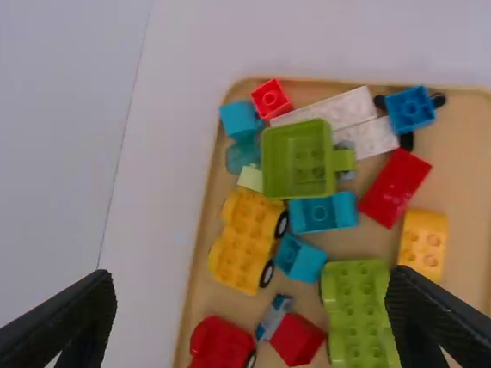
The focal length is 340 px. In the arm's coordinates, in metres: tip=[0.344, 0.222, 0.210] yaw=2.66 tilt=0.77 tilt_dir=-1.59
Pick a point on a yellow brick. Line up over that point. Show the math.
Yellow brick: at (423, 243)
Spot straight below the gripper: (353, 253)
Error right in the picture ~ 0.058 m
Error up in the picture ~ 0.009 m
Picture right, in the arm's axes = (cos(yaw), sin(yaw)) = (cos(2.66), sin(2.66)) = (-0.886, 0.463)
Picture up, in the arm's axes = (-sin(yaw), cos(yaw)) = (-0.463, -0.886)
Move = error right * picture right + error up * picture up = 0.058 * (-0.886, 0.463) + 0.009 * (-0.463, -0.886) = (-0.056, 0.019) m
New position = tip + move = (0.344, 0.222) + (-0.056, 0.019) = (0.288, 0.241) m
Length of the move = sqrt((-0.056)**2 + 0.019**2) = 0.059 m
Already lined up (within 0.02 m)? 0.059 >= 0.02, so no
